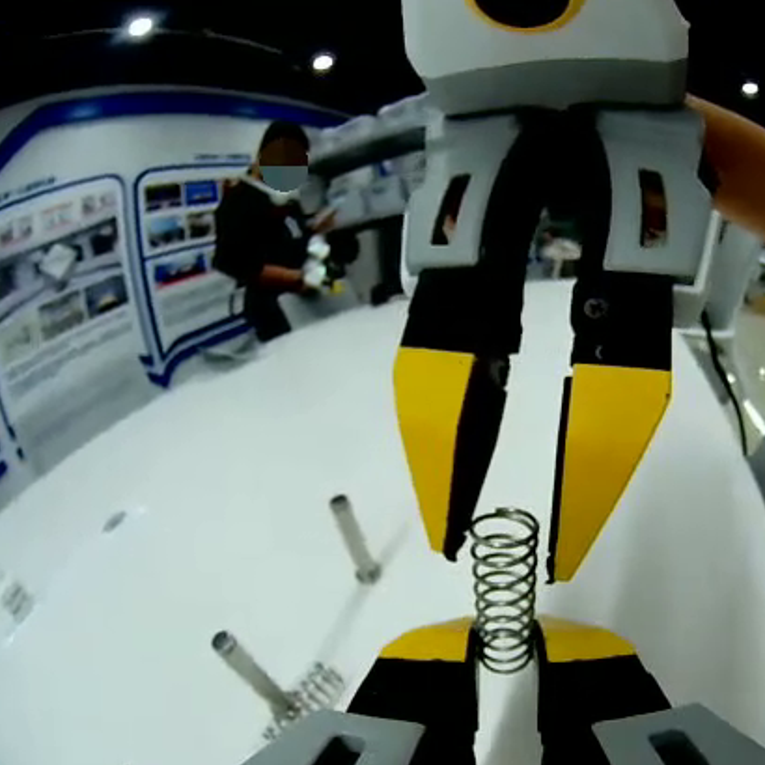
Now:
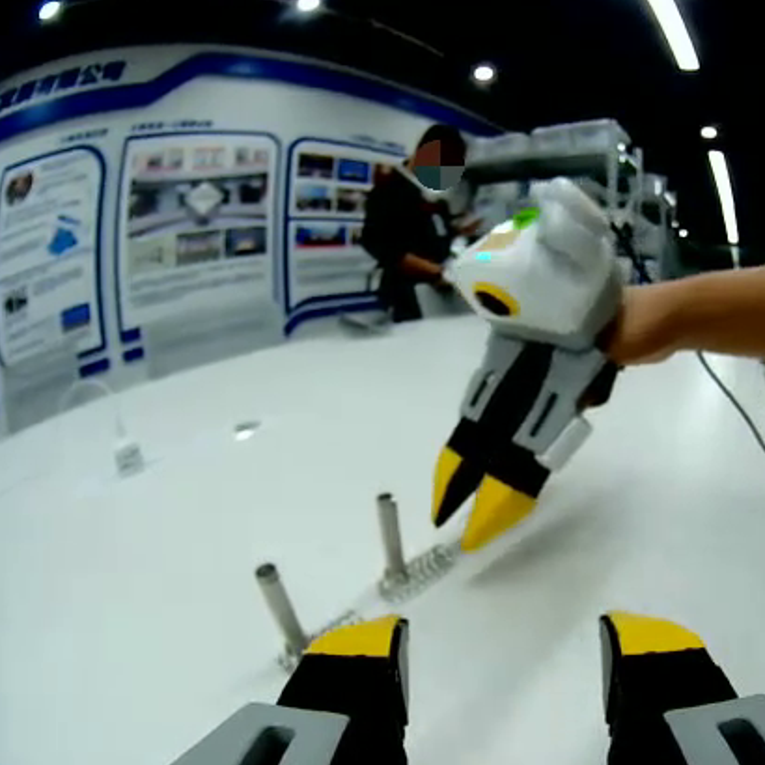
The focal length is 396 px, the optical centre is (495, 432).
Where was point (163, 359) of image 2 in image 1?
[44, 452]
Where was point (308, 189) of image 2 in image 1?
[159, 223]
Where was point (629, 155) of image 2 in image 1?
hidden
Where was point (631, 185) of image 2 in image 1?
hidden
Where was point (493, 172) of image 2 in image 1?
[345, 161]
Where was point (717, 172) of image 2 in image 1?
hidden
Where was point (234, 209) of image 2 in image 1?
[89, 265]
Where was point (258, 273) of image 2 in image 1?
[124, 325]
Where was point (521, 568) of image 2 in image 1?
hidden
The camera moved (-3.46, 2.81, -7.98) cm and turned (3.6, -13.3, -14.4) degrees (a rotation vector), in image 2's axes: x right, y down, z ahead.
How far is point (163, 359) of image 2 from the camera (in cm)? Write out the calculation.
Same point in image 1: (44, 452)
Lens distortion: too large to triangulate
Depth by eye ≈ 73.2 cm
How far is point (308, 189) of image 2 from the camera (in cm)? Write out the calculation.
Same point in image 1: (159, 223)
Lens distortion: too large to triangulate
Depth by eye ≈ 183.1 cm
